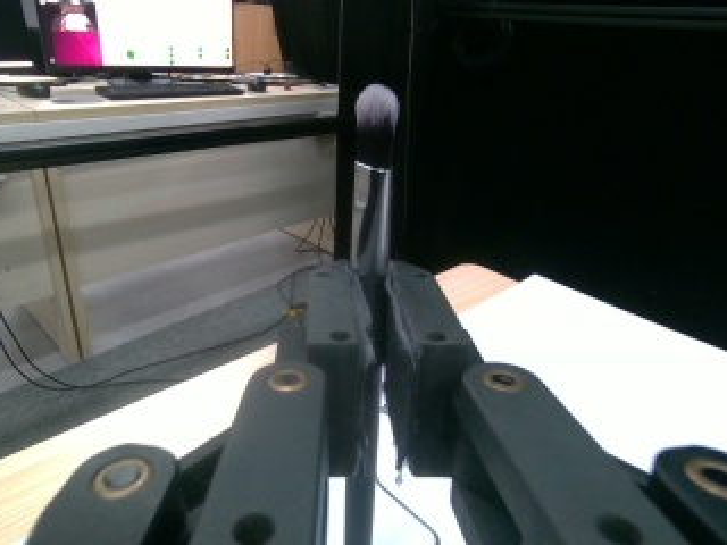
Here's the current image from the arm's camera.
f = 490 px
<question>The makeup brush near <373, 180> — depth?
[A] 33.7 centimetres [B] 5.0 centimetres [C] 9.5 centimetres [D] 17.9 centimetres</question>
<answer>C</answer>
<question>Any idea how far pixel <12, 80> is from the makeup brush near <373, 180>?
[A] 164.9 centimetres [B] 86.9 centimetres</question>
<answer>A</answer>
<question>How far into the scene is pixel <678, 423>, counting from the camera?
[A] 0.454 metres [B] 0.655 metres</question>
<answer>A</answer>
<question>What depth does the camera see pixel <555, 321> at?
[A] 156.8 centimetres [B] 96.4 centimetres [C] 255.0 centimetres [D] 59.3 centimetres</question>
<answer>D</answer>
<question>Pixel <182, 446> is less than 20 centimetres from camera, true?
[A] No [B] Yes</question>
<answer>A</answer>
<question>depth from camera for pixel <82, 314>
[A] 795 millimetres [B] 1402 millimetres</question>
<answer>B</answer>
